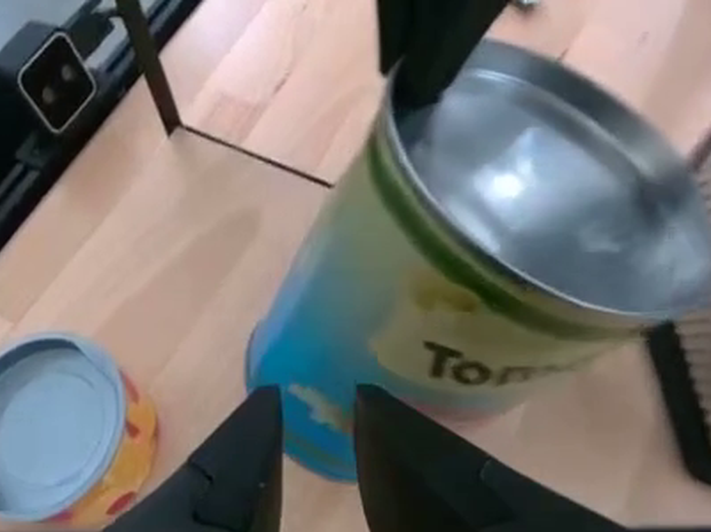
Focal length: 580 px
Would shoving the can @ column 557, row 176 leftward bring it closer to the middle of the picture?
yes
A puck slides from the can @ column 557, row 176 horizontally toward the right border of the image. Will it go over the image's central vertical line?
no
